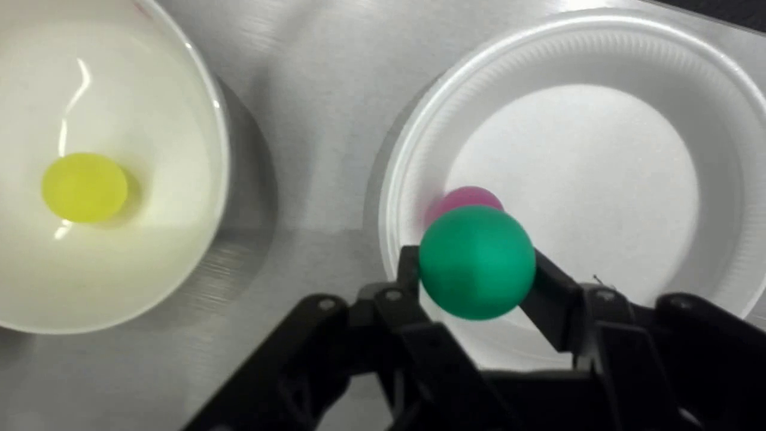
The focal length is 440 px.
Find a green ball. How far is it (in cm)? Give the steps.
Position in the image: (476, 263)
Opposite edges: (419, 263), (535, 263)
Size in the image = 535 - 419 = 116 px
Physical size ≈ 3.9 cm
Depth = focal length * physical size / size in the image = 440 * 3.9 / 116 = 14.8 cm
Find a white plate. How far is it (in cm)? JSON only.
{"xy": [586, 179], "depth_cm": 26.8}
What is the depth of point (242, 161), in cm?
27.4
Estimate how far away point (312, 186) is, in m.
0.275
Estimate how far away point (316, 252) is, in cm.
28.3
